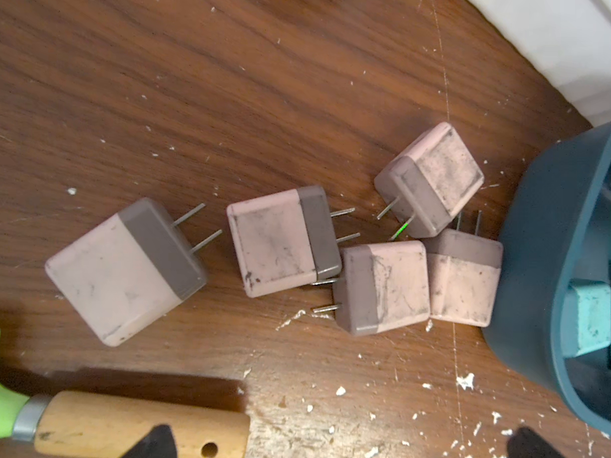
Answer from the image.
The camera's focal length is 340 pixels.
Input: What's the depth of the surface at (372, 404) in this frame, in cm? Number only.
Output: 18.8
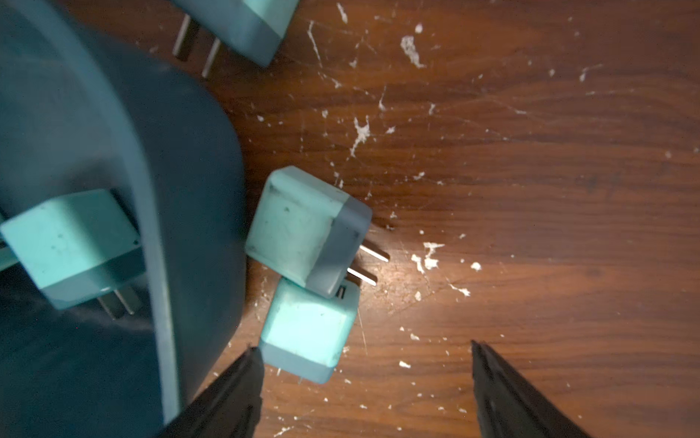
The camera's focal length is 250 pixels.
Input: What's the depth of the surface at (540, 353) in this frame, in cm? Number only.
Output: 14.3
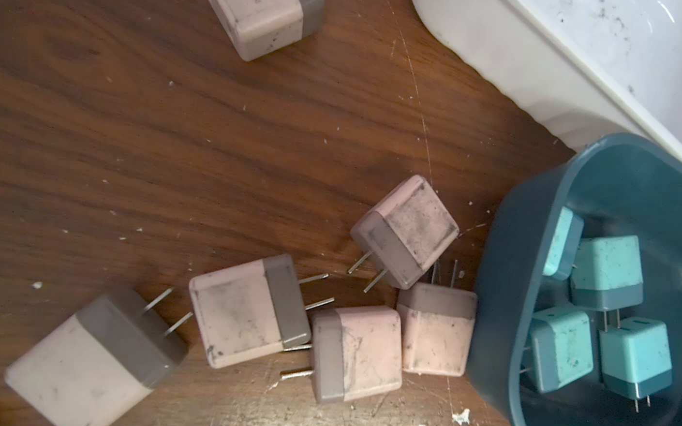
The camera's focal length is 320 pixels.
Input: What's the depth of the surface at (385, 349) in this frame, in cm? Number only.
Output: 16.0
